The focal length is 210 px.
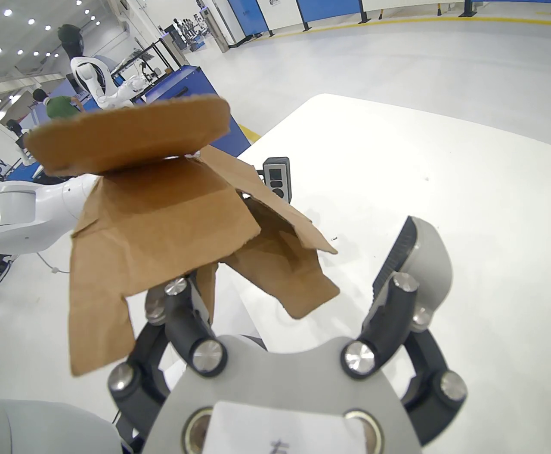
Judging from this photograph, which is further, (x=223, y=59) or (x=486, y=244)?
(x=223, y=59)

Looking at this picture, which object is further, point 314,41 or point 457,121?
point 314,41

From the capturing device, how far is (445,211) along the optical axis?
345mm

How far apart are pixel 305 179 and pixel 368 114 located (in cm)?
27.2

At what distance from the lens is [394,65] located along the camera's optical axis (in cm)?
195.6

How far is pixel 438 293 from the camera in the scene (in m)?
0.07

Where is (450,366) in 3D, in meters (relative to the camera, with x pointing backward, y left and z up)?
(-0.240, -0.202, -0.177)

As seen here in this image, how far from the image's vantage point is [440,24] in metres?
2.13

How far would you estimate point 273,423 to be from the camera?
45 mm

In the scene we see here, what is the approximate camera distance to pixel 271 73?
314.3 centimetres

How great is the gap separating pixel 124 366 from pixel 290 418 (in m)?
0.06

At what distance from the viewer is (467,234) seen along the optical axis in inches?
12.34

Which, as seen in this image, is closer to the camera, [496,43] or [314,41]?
[496,43]

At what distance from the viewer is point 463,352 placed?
0.24 metres

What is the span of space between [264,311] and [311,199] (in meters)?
0.25

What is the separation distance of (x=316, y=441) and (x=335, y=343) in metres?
0.02

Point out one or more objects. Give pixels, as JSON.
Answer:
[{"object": "carton", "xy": [160, 223]}]

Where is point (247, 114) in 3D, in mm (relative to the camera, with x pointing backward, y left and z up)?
(-2586, 450, 1357)
